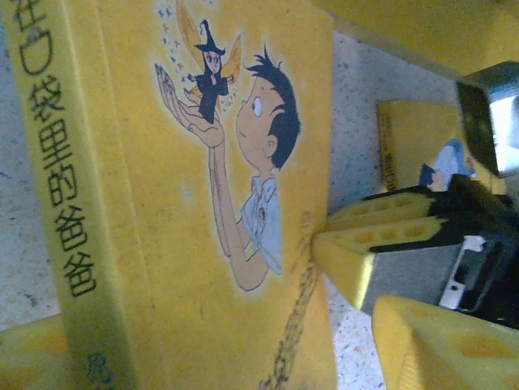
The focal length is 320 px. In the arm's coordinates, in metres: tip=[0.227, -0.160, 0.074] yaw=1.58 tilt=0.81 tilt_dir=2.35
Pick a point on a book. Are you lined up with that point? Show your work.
Book: at (424, 149)
Spot straight below the gripper: (180, 275)
Error right in the picture ≈ 0.192 m
Error up in the picture ≈ 0.078 m
Picture right, in the arm's axes = (cos(yaw), sin(yaw)) = (cos(1.58), sin(1.58)) = (-0.009, 1.000)
Picture up, in the arm's axes = (-sin(yaw), cos(yaw)) = (-1.000, -0.009)
Move = error right * picture right + error up * picture up = 0.192 * (-0.009, 1.000) + 0.078 * (-1.000, -0.009) = (-0.080, 0.191) m
Target = tip + move = (0.227, -0.160) + (-0.080, 0.191) = (0.147, 0.031) m
Distance to move = sqrt((-0.080)^2 + 0.191^2) = 0.207 m
Lined up (within 0.02 m)? 0.207 >= 0.02, so no
